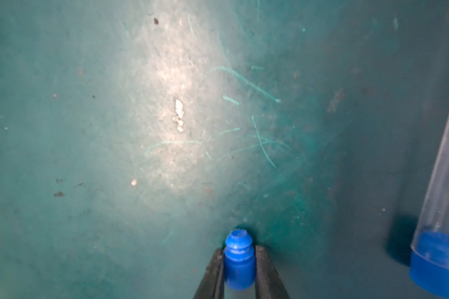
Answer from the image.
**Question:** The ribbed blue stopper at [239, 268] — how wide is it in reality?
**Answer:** Around 1.4 cm across.

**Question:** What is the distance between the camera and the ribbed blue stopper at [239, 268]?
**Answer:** That's 8.5 cm.

